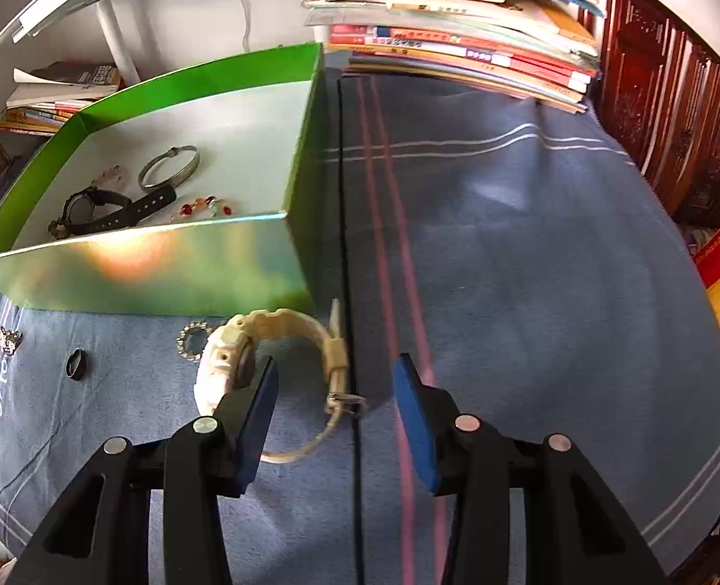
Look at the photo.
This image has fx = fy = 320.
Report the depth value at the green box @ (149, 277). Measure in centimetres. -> The green box @ (149, 277) lies at roughly 12.4 centimetres from the camera.
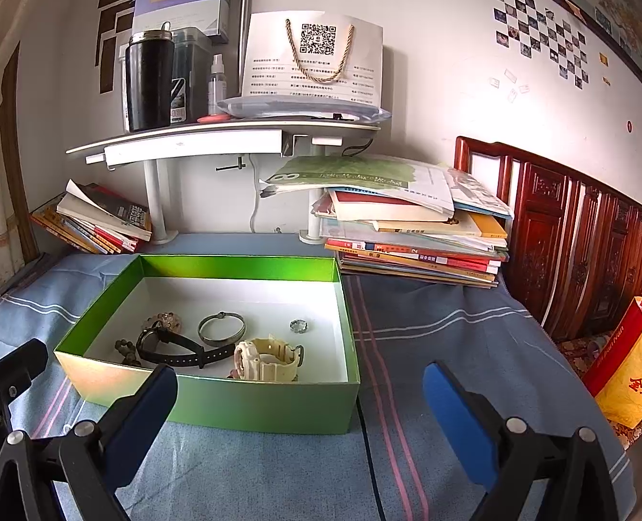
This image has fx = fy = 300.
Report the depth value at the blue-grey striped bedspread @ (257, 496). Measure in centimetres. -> The blue-grey striped bedspread @ (257, 496) lies at roughly 16.8 centimetres from the camera.
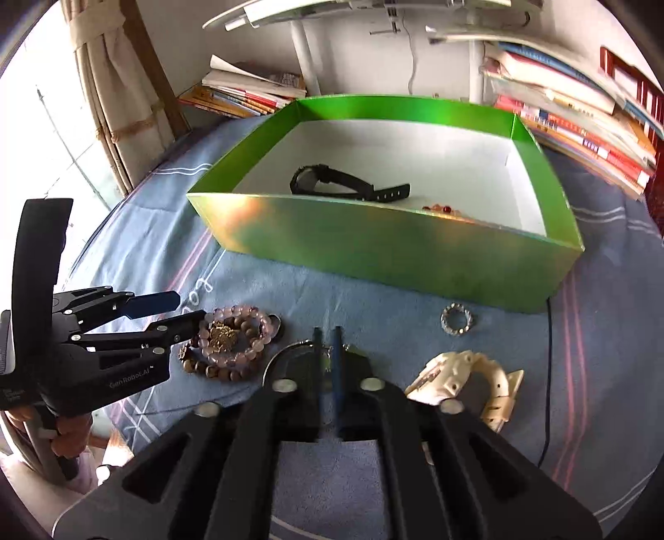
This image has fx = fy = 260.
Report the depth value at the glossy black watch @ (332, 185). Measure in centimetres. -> The glossy black watch @ (332, 185) lies at roughly 26.0 centimetres from the camera.
